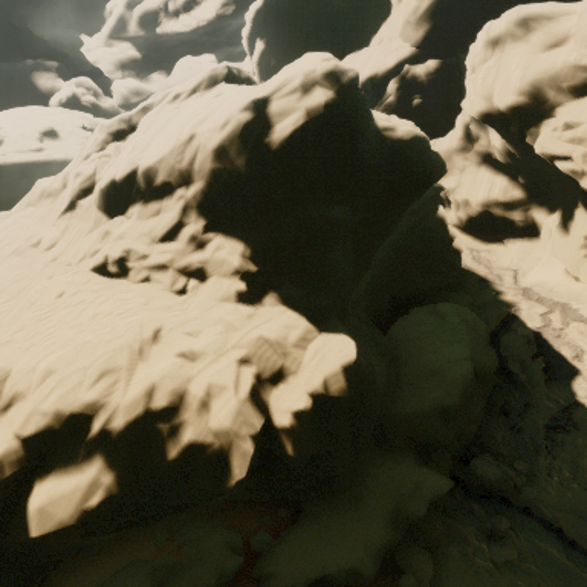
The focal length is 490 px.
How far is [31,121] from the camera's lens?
158 ft

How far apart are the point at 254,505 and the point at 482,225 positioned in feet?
79.0

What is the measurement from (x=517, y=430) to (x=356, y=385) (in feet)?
23.0

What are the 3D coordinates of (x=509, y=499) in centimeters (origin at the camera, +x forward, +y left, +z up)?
(1335, -559, -542)

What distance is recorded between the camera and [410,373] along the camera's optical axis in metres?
15.7

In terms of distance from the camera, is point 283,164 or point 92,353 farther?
point 283,164

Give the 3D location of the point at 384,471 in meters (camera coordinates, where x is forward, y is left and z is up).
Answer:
(13.35, -2.39, -4.82)

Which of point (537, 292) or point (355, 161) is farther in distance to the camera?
point (537, 292)

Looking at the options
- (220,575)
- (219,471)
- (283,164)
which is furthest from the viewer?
(283,164)

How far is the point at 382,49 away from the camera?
35.8m

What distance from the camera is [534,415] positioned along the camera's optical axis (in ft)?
52.8

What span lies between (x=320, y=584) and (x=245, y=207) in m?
9.55

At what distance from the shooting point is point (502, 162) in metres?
29.1

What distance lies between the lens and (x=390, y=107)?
3492 centimetres

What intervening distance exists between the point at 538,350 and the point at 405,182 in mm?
8932

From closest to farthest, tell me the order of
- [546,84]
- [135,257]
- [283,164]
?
[283,164]
[135,257]
[546,84]

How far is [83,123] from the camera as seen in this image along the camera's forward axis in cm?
5234

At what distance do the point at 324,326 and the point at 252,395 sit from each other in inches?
105

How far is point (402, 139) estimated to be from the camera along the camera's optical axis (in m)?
14.3

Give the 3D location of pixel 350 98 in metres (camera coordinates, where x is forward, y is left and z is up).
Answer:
(13.03, -1.39, 4.97)

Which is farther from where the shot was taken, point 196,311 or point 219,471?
point 196,311

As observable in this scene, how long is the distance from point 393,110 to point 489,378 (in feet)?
78.1

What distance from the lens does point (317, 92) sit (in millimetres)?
12931
